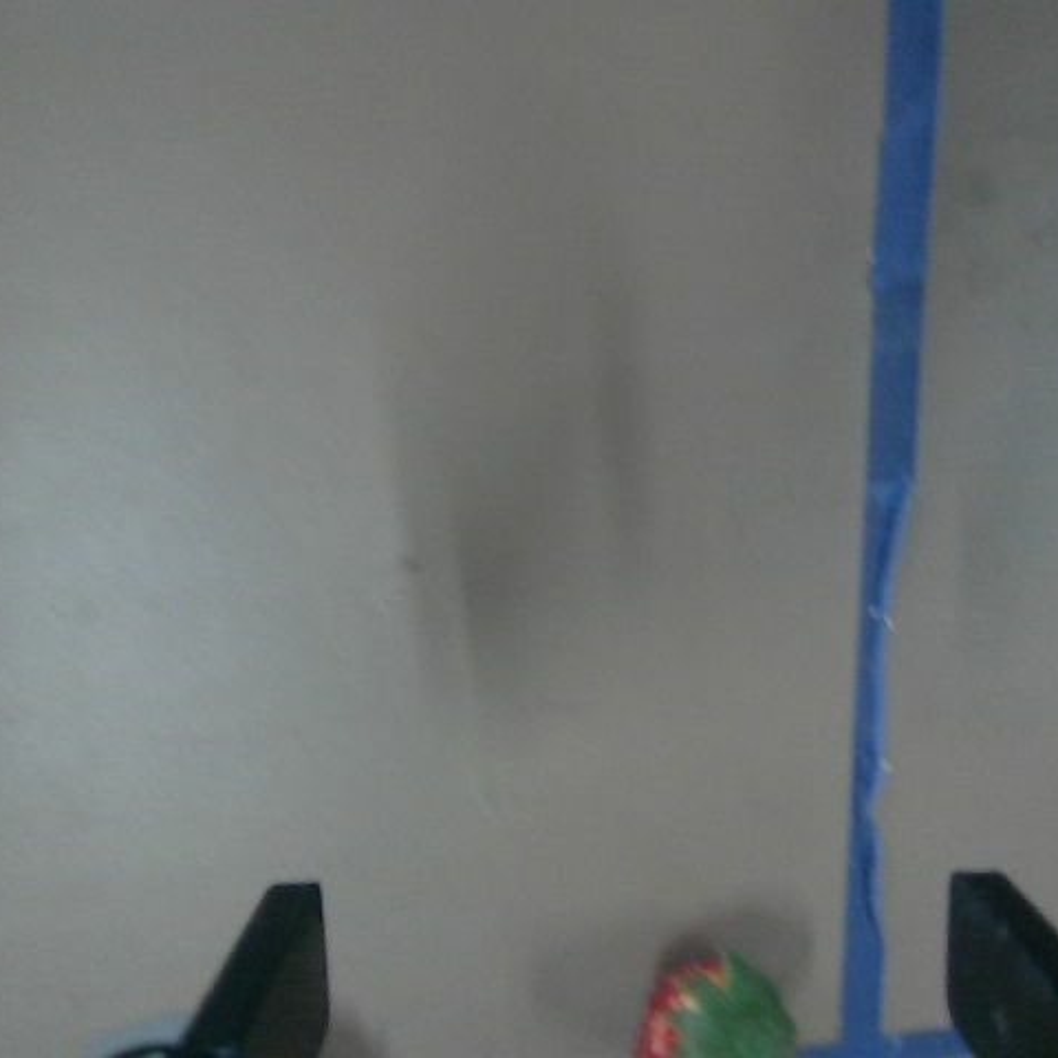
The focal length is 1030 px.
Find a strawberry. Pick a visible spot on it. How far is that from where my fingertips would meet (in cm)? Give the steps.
Where the fingertips would meet: at (630, 900), depth ≈ 16.0 cm
Strawberry: at (713, 1008), depth ≈ 22.1 cm
Ahead = object depth − fingertip depth = 22.1 − 16.0 = 6.1 cm
Right of the fingertips ≈ 2.2 cm
Down from the fingertips ≈ 4.5 cm
Straight-line distance = √(ahead² + right² + down²) = √(6.1² + 2.2² + 4.5²) = 7.9 cm
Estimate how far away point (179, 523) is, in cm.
19.5
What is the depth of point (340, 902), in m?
0.22
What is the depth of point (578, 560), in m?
0.21
